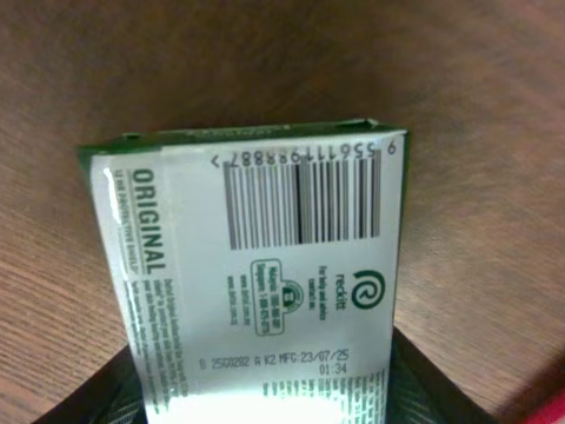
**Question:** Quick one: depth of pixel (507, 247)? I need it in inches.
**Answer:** Estimated at 4.1 inches.

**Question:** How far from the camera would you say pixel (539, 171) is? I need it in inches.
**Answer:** About 3.8 inches.

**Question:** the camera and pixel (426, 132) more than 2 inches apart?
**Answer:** yes

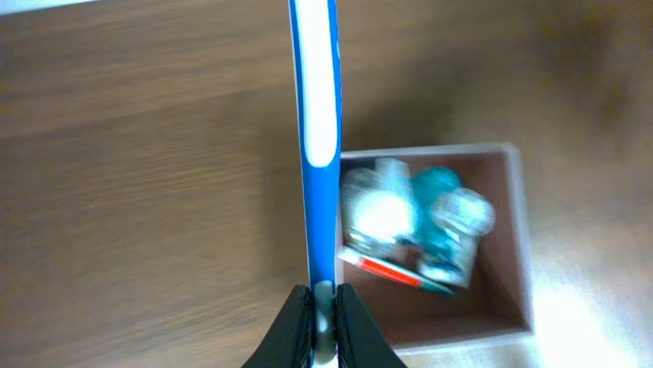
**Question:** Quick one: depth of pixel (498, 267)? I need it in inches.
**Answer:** Estimated at 14.8 inches.

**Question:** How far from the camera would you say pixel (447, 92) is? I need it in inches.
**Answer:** About 17.1 inches.

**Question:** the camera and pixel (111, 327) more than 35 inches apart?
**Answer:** no

